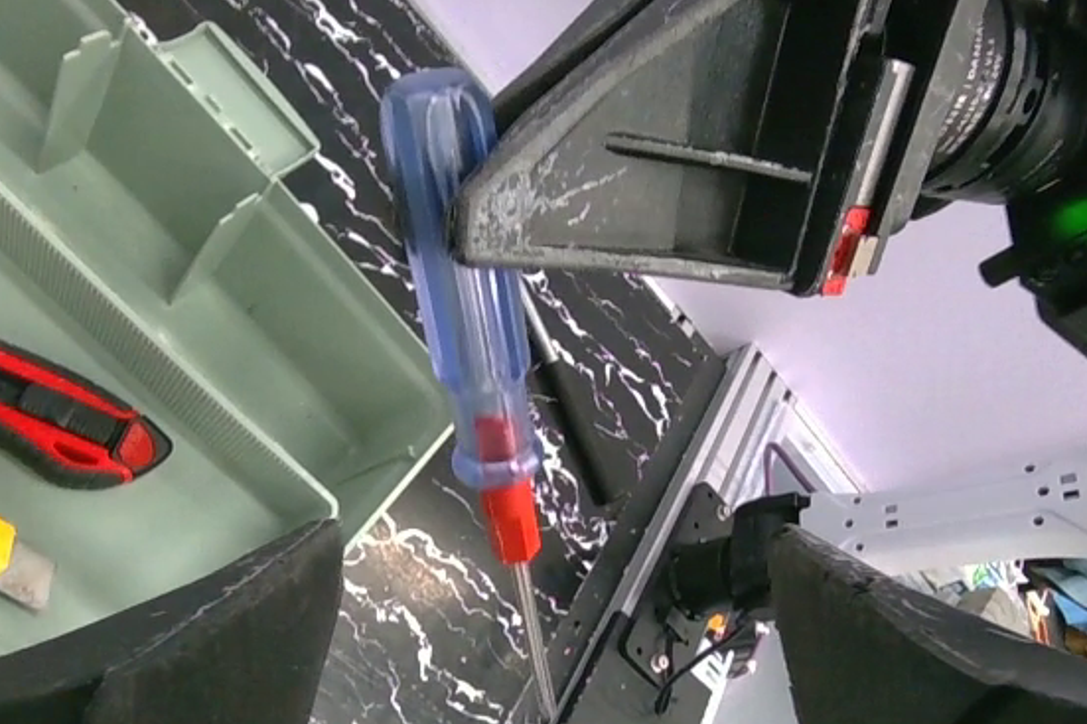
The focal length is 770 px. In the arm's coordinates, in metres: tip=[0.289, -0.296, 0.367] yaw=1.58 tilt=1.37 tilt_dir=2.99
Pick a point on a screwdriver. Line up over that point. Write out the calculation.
Screwdriver: pixel (436, 113)
Spot straight below the gripper: (143, 701)
Offset right in the picture ~ -0.046 m, ignoring height (the point only appears right of the landing spot because of the viewpoint)
Offset up in the picture ~ 0.059 m
Picture right, in the arm's axes = (cos(yaw), sin(yaw)) = (cos(1.58), sin(1.58)) = (-0.009, 1.000)
Picture up, in the arm's axes = (-sin(yaw), cos(yaw)) = (-1.000, -0.009)
Move = offset right * picture right + offset up * picture up = -0.046 * (-0.009, 1.000) + 0.059 * (-1.000, -0.009) = (-0.059, -0.047) m
Target = tip + move = (0.289, -0.296) + (-0.059, -0.047) = (0.230, -0.343) m
Length of the move = sqrt((-0.059)**2 + (-0.047)**2) = 0.075 m
Lined up already (within 0.02 m)? 0.075 >= 0.02, so no
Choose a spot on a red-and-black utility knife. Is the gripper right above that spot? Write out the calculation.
Red-and-black utility knife: pixel (70, 429)
Spot straight below the gripper: (143, 701)
Offset right in the picture ~ -0.074 m
Offset up in the picture ~ 0.080 m
Picture right, in the arm's axes = (cos(yaw), sin(yaw)) = (cos(1.58), sin(1.58)) = (-0.009, 1.000)
Picture up, in the arm's axes = (-sin(yaw), cos(yaw)) = (-1.000, -0.009)
Move = offset right * picture right + offset up * picture up = -0.074 * (-0.009, 1.000) + 0.080 * (-1.000, -0.009) = (-0.079, -0.075) m
Target = tip + move = (0.289, -0.296) + (-0.079, -0.075) = (0.210, -0.371) m
Length of the move = sqrt((-0.079)**2 + (-0.075)**2) = 0.109 m
Lined up (within 0.02 m)? 0.109 >= 0.02, so no
